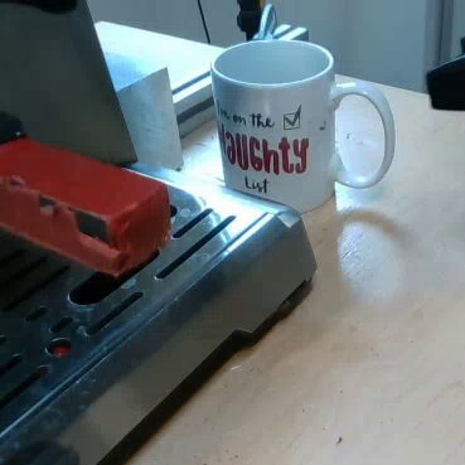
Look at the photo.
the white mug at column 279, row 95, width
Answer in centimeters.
~11.6cm
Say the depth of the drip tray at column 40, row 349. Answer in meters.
~0.340m
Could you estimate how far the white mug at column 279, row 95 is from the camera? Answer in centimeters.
~47.8cm
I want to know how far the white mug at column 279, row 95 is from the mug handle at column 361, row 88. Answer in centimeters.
~5.8cm
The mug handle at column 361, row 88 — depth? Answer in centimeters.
~50.1cm
